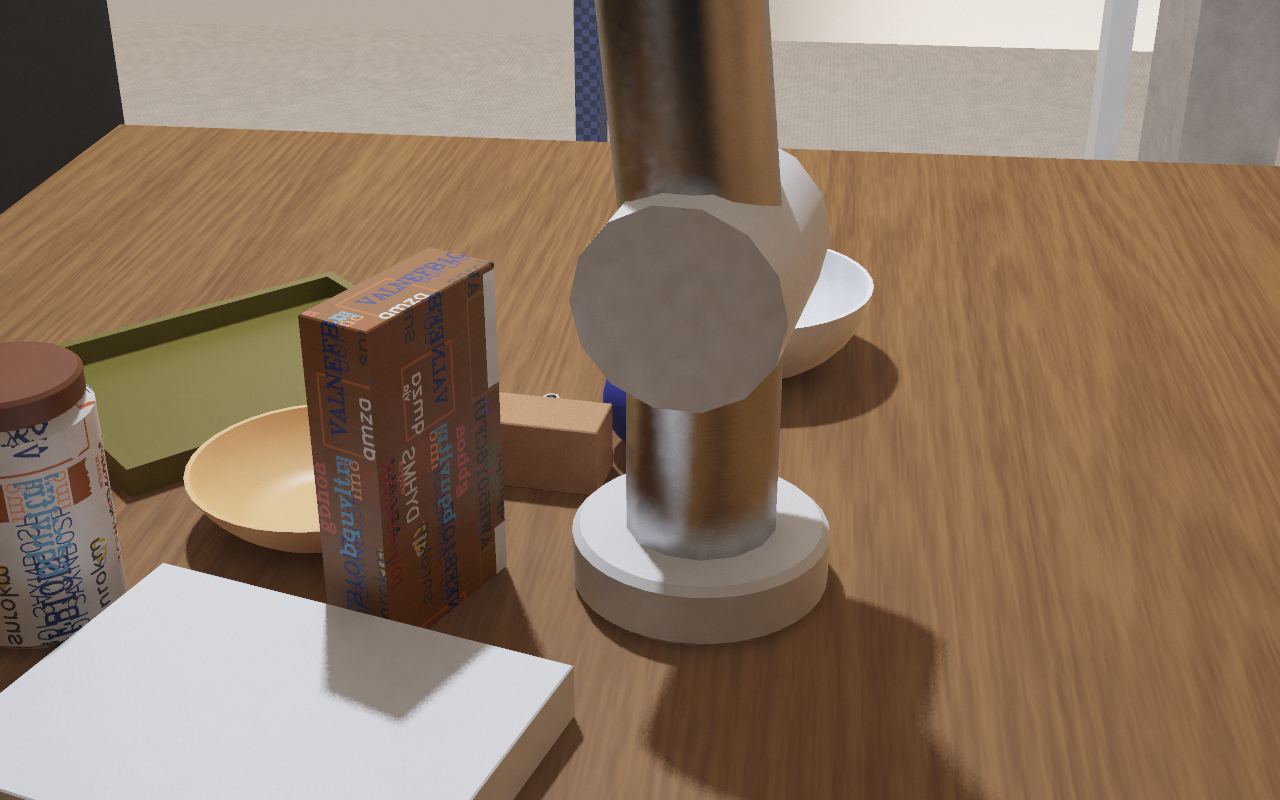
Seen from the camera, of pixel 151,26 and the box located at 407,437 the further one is pixel 151,26.
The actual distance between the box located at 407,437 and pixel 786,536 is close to 8.0 inches.
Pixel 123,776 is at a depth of 26.9 inches.
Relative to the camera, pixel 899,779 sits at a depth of 28.6 inches.
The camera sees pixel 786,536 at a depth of 33.1 inches.
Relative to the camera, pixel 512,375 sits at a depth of 42.9 inches.
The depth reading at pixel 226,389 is 41.9 inches.
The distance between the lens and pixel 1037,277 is 48.9 inches.
